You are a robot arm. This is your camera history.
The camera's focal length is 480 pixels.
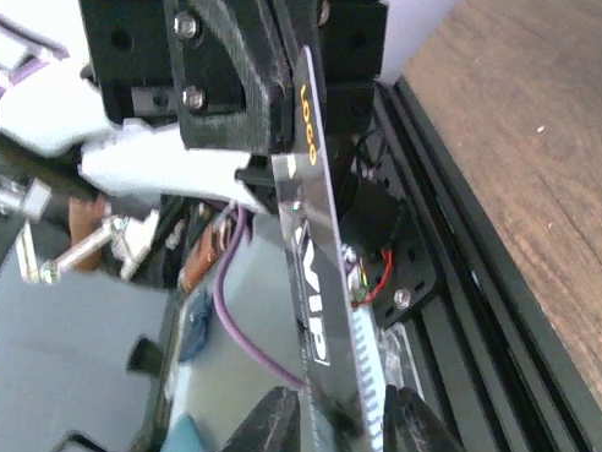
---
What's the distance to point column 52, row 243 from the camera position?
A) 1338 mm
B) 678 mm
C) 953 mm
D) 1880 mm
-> A
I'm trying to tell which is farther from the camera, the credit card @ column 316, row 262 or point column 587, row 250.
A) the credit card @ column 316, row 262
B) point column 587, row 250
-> B
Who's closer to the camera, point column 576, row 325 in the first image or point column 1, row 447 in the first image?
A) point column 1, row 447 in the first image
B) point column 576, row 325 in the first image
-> B
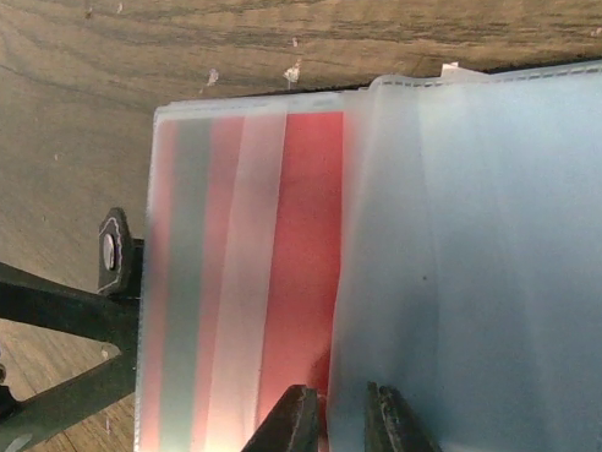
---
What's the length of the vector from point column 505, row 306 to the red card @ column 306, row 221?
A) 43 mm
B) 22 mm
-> A
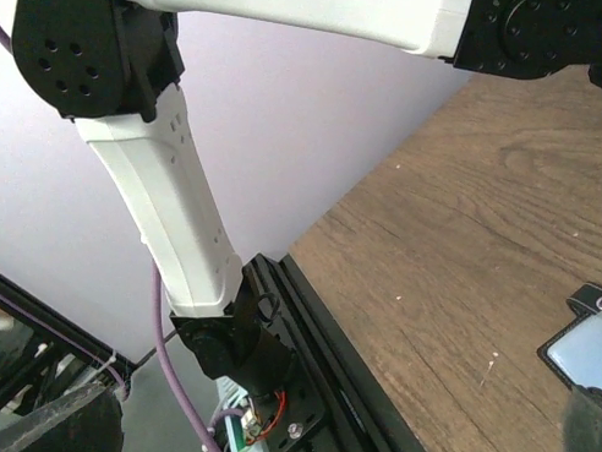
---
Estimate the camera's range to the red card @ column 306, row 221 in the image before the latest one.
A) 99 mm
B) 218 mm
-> A
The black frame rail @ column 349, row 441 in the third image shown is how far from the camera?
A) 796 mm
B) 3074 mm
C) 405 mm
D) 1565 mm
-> C
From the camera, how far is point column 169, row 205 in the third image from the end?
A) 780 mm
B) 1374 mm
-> B
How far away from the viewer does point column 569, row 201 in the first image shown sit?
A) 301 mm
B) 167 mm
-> A
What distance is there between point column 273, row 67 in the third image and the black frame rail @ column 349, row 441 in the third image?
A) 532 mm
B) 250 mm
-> A
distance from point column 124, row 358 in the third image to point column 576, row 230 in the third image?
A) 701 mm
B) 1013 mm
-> A
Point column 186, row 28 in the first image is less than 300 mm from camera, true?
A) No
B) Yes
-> B
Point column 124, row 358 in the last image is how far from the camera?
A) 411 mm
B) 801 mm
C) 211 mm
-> B
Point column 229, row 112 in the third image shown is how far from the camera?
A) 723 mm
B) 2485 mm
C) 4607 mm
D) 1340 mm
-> A
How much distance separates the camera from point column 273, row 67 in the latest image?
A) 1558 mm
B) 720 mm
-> B
